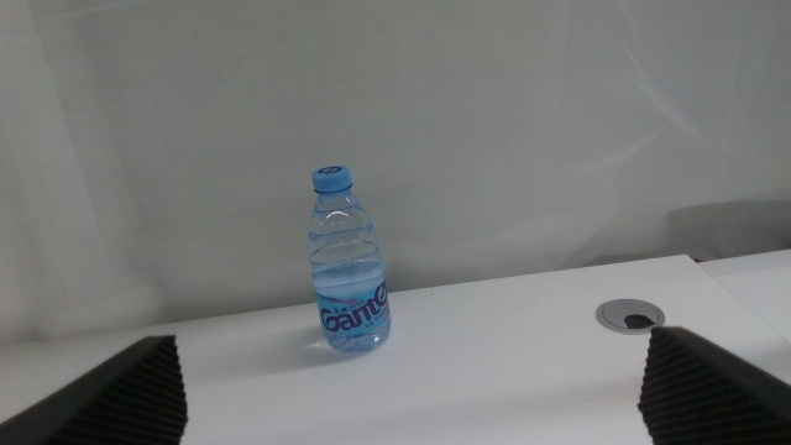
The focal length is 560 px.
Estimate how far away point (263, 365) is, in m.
0.514
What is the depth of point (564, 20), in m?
0.545
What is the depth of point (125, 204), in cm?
58.1
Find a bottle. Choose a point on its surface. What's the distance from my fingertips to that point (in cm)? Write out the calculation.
Where the fingertips would meet: pixel (421, 376), depth: about 11.9 cm
Bottle: pixel (347, 265), depth: about 48.2 cm
Ahead = object depth - fingertip depth = 48.2 - 11.9 = 36.3 cm
Right of the fingertips: about -4.1 cm
Down from the fingertips: about 0.2 cm
Straight-line distance = sqrt(ahead^2 + right^2 + down^2) = sqrt(36.3^2 + (-4.1)^2 + 0.2^2) = 36.5 cm
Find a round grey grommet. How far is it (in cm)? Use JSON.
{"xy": [630, 317], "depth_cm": 50.2}
